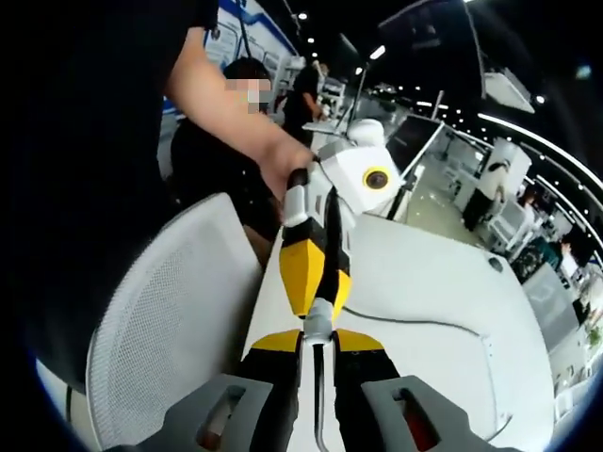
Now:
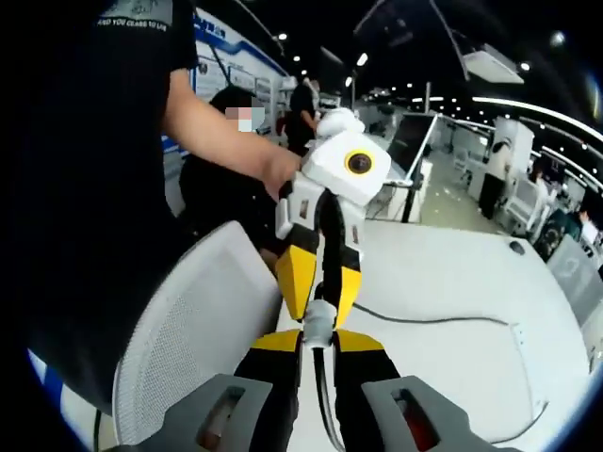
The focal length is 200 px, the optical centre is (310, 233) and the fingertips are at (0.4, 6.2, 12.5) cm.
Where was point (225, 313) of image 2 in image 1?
[204, 288]
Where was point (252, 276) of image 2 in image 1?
[234, 252]
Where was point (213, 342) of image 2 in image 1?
[190, 318]
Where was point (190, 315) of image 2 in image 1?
[169, 289]
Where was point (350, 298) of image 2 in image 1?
[342, 299]
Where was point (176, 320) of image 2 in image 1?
[155, 293]
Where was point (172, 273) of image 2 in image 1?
[155, 241]
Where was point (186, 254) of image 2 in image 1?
[170, 223]
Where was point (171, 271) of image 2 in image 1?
[153, 239]
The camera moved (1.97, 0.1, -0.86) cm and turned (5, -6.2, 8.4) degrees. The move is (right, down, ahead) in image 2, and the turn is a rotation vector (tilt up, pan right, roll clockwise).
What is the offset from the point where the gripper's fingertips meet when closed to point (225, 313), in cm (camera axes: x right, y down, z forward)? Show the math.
Same point in image 1: (204, 288)
Lens distortion: too large to triangulate
Estimated depth ≈ 28.7 cm
Right of the camera ≈ -13.8 cm
Down from the camera ≈ 13.0 cm
Offset = (right, down, depth) - fingertips = (-13.8, 13.0, 28.7) - (0.4, 6.2, 12.5) = (-14.2, 6.8, 16.2) cm
Would the fingertips close on that exact spot? no
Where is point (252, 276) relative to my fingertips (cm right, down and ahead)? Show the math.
Same point in image 1: (234, 252)
Lens distortion: too large to triangulate
Estimated depth ≈ 36.6 cm
Right of the camera ≈ -11.2 cm
Down from the camera ≈ 8.2 cm
Offset = (right, down, depth) - fingertips = (-11.2, 8.2, 36.6) - (0.4, 6.2, 12.5) = (-11.6, 2.0, 24.1) cm
Would the fingertips close on that exact spot? no
